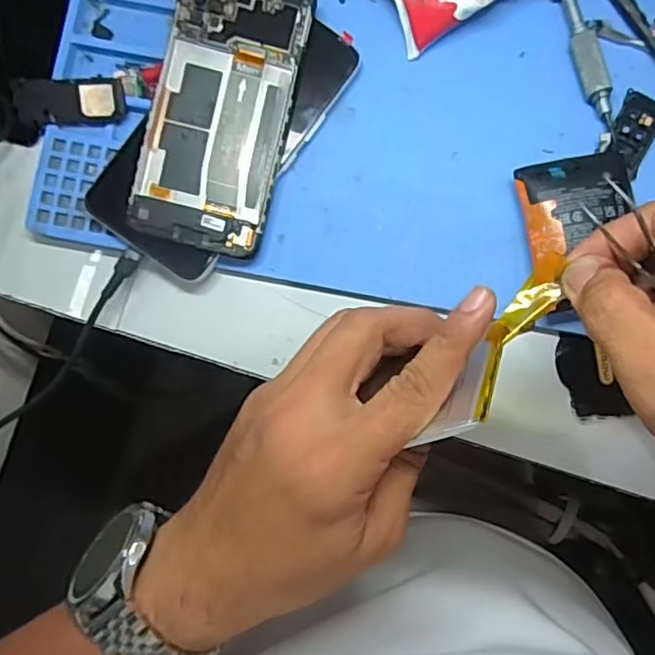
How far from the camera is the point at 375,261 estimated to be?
13.73 inches

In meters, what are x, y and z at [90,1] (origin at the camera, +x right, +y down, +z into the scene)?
(-0.133, -0.190, 0.389)

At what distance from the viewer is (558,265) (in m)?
0.232

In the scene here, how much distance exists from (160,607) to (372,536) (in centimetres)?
8.7

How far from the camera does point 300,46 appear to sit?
350 mm

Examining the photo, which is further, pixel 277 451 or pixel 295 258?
pixel 295 258

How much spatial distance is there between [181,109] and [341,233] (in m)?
0.109

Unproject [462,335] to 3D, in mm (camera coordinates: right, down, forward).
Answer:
(52, 3, 219)

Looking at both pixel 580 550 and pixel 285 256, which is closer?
pixel 285 256

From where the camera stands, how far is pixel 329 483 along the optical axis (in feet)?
0.681

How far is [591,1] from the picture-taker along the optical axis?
34.1 centimetres

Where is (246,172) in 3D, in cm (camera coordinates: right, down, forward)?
(-4.2, -8.6, 35.1)

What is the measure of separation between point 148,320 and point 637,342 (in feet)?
0.906

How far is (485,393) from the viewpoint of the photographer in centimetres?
21.3

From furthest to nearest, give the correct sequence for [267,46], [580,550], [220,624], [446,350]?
[580,550] → [267,46] → [220,624] → [446,350]

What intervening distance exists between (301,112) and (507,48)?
0.129m

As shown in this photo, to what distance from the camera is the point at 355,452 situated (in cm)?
21.2

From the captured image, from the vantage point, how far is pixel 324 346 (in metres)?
0.234

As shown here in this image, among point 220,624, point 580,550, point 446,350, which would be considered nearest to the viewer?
point 446,350

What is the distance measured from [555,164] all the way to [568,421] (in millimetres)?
146

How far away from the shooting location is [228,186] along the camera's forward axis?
1.152 feet

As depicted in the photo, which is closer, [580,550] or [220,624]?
[220,624]

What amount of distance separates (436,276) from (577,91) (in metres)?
0.138
